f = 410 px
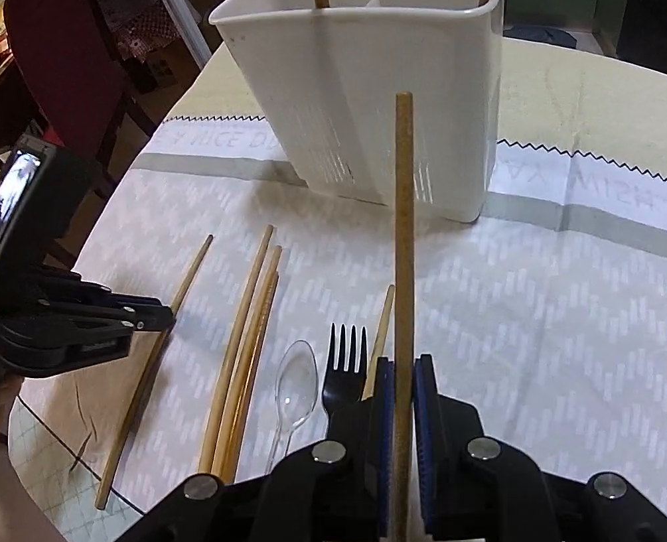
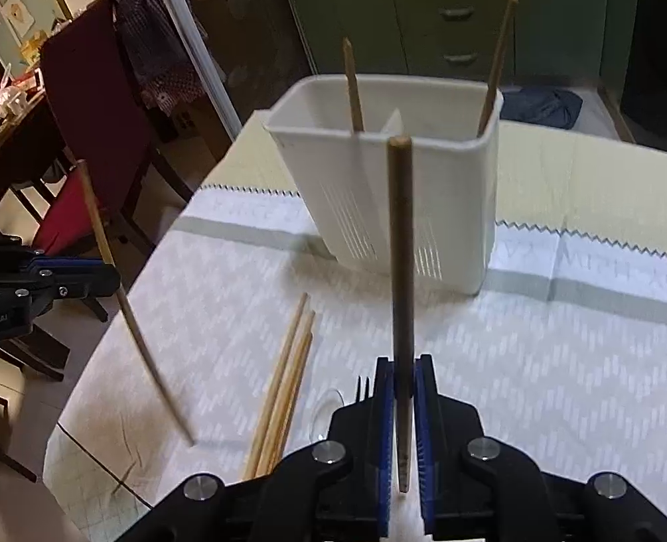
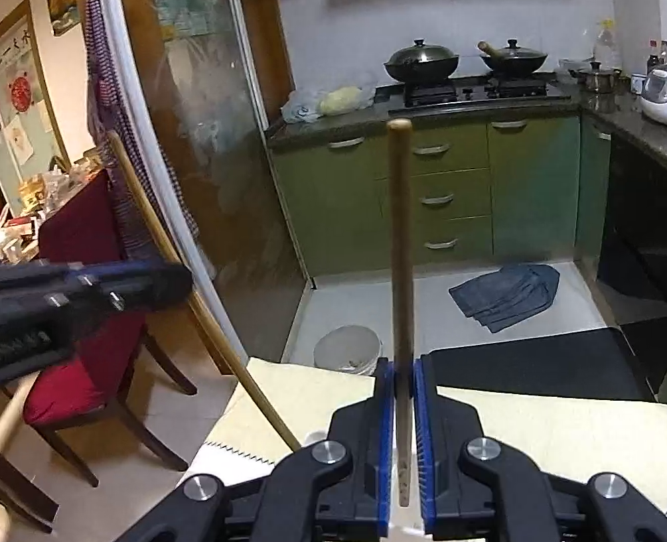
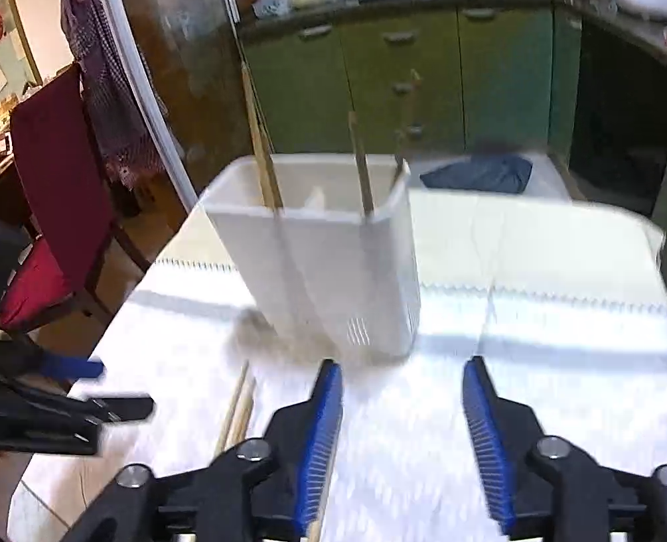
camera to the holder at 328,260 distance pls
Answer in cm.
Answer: 26.4 cm.
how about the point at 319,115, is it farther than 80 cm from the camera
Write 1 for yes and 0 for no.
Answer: 1
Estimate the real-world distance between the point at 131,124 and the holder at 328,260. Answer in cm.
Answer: 116.1 cm.
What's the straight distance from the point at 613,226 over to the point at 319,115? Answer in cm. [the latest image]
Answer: 153.7 cm.
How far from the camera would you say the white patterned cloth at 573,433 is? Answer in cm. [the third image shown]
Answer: 39.0 cm.
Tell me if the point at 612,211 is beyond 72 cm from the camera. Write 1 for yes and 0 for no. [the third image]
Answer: 1
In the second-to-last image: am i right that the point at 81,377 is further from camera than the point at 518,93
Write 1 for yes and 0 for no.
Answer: 0
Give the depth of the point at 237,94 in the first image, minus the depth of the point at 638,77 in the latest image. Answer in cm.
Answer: -35.6 cm.
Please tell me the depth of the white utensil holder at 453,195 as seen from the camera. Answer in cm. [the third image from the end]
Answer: 22.1 cm.
